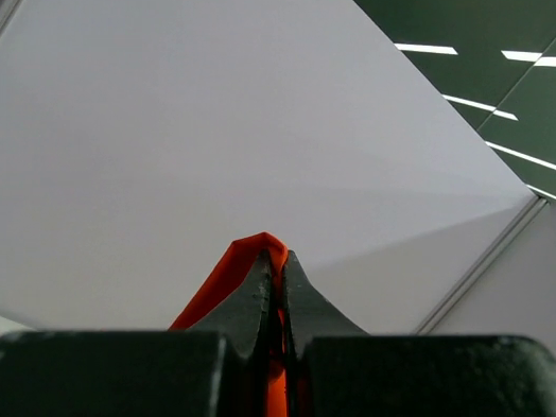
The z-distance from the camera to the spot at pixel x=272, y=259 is 13.6 cm.
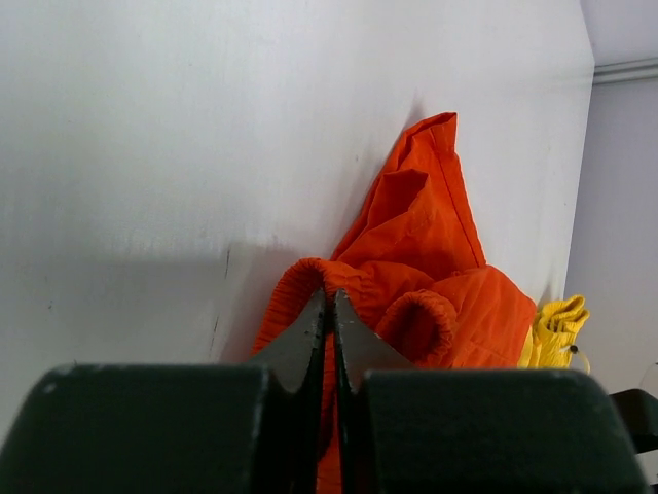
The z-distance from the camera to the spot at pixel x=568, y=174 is 65.4 cm.
